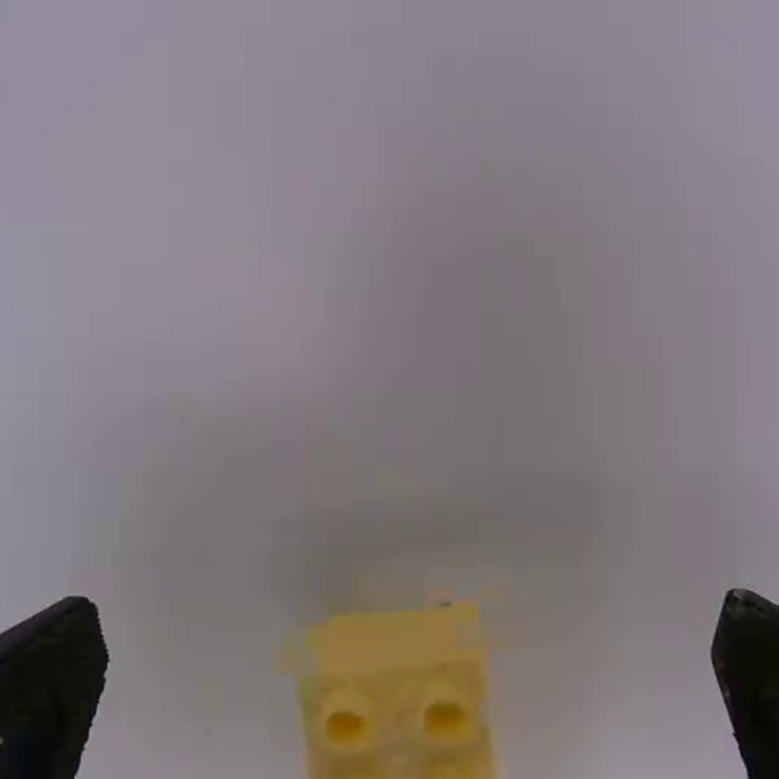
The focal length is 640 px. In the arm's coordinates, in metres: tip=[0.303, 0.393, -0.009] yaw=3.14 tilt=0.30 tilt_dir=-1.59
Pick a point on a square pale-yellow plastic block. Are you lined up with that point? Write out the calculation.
Square pale-yellow plastic block: pixel (395, 680)
Spot straight below the gripper: (406, 563)
Error right in the picture ≈ -0.003 m
Error up in the picture ≈ -0.011 m
Picture right, in the arm's axes = (cos(yaw), sin(yaw)) = (cos(3.14), sin(3.14)) = (-1.000, 0.002)
Picture up, in the arm's axes = (-sin(yaw), cos(yaw)) = (-0.002, -1.000)
Move = error right · picture right + error up · picture up = -0.003 · (-1.000, 0.002) + (-0.011) · (-0.002, -1.000) = (0.003, 0.011) m
New position = tip + move = (0.303, 0.393) + (0.003, 0.011) = (0.306, 0.404) m
Length of the move = √(0.003² + 0.011²) = 0.011 m
Lined up (within 0.02 m)? 0.011 < 0.02, so yes
